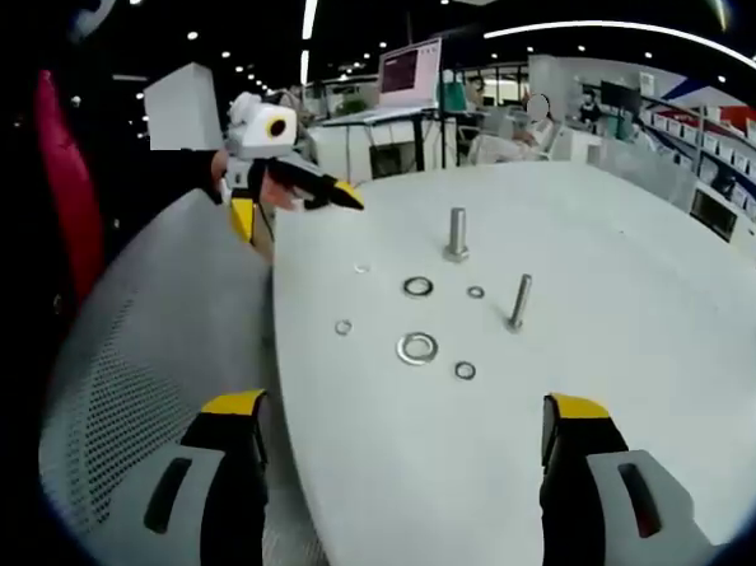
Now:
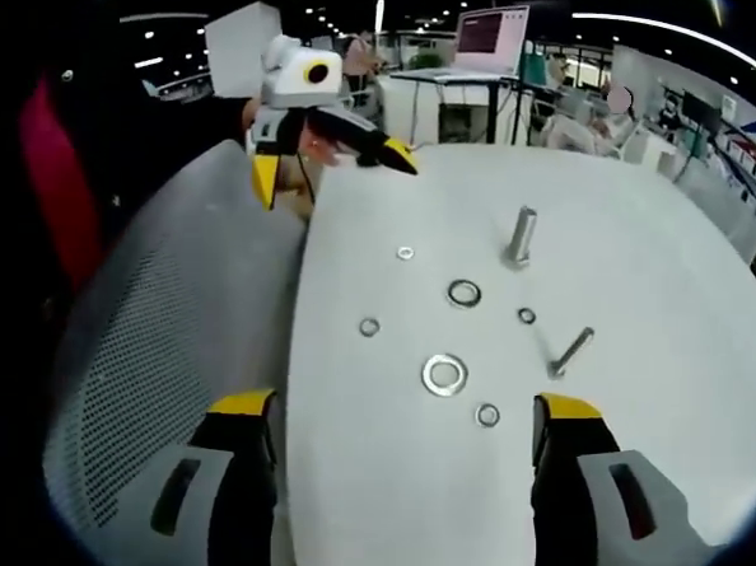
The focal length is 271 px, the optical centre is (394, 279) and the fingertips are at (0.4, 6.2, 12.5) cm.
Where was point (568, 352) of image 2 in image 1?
[517, 304]
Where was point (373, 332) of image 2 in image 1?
[347, 331]
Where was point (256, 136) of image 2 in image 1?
[231, 183]
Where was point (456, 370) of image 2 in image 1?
[426, 343]
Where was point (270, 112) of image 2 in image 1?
[239, 163]
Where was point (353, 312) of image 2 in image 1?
[327, 319]
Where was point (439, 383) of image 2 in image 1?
[414, 355]
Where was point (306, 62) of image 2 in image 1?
[267, 117]
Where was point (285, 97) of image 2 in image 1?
[251, 149]
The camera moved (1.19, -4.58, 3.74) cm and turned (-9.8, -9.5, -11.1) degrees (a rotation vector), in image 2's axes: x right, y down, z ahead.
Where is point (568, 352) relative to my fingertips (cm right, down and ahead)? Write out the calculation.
Match in image 1: (517, 304)
Lens distortion: too large to triangulate
Depth ≈ 16.6 cm
Right of the camera ≈ 12.9 cm
Down from the camera ≈ 5.5 cm
From the fingertips = (right, down, depth) − fingertips = (12.9, 5.5, 16.6) − (0.4, 6.2, 12.5) = (12.5, -0.7, 4.1) cm
Between the fingers? no
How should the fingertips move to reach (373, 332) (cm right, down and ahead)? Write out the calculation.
Match in image 1: (347, 331)
Lens distortion: small
Without the rotation = (347, 331) rotated by (9.8, 9.5, 11.1) degrees = (388, 278)
Parallax in y = 278 − 332 = -54 px
Pixels from centre = 278 − 279 = -1 px
Depth = (focal length × move down − pixels from centre × move ahead) ÷ parallax = (271 × (-4.58) − (-1) × 3.74) ÷ (-54) = (-1241.18 − (-3.74)) ÷ (-54) = -1237.44 ÷ (-54) = 22.9 cm
Right of the camera = (x − centre x) × depth ÷ focal length = (373 − 394) × 22.9 ÷ 271 = -1.8 cm
Down from the camera = (y − centre y) × depth ÷ focal length = (332 − 279) × 22.9 ÷ 271 = 4.5 cm
From the fingertips = (right, down, depth) − fingertips = (-1.8, 4.5, 22.9) − (0.4, 6.2, 12.5) = (-2.2, -1.7, 10.4) cm
Between the fingers? no
